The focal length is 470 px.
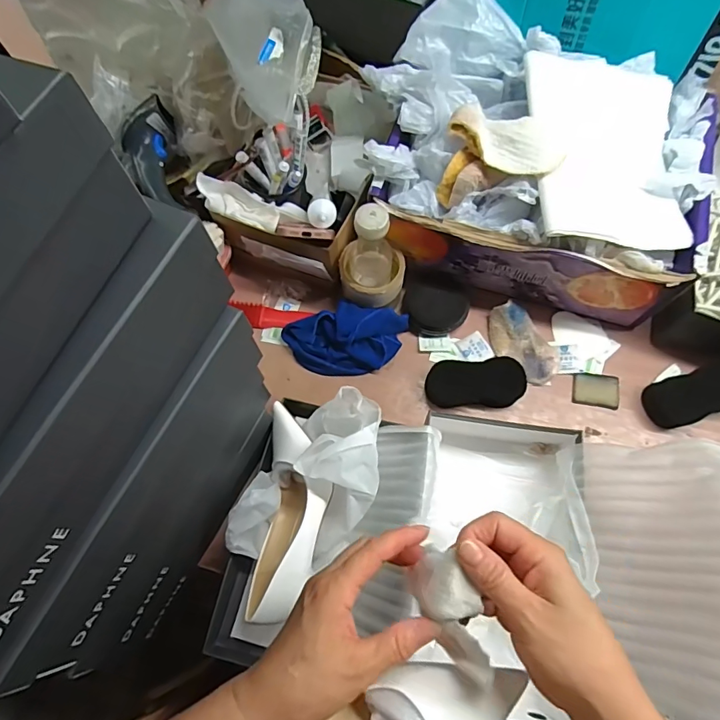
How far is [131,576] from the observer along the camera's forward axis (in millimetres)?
401

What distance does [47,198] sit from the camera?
22.4 cm

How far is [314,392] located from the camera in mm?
653

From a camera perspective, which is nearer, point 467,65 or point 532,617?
point 532,617

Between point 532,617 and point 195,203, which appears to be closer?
point 532,617

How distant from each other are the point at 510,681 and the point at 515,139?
52.8 centimetres

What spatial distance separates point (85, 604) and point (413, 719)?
0.249 metres

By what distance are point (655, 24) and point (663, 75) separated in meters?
0.065

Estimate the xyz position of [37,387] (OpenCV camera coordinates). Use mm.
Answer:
(-180, 15, 260)

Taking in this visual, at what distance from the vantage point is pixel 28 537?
268 mm

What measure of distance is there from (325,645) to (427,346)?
44.6 centimetres

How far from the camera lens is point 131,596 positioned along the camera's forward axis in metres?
0.423

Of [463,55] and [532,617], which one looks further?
[463,55]

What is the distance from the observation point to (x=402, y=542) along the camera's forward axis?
31.6 centimetres

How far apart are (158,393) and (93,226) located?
0.130m

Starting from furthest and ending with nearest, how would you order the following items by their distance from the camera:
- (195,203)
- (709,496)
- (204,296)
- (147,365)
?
1. (195,203)
2. (709,496)
3. (204,296)
4. (147,365)

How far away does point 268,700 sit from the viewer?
0.273 m

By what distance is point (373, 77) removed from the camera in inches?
24.76

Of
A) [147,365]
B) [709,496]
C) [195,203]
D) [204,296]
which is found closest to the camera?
[147,365]

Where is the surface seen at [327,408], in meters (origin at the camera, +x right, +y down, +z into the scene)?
(-0.041, 0.062, 0.595)

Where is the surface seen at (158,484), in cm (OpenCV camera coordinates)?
(-16.1, 9.9, 37.3)

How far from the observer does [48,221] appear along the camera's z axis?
0.745 ft

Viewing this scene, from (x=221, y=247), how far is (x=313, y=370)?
8.69 inches
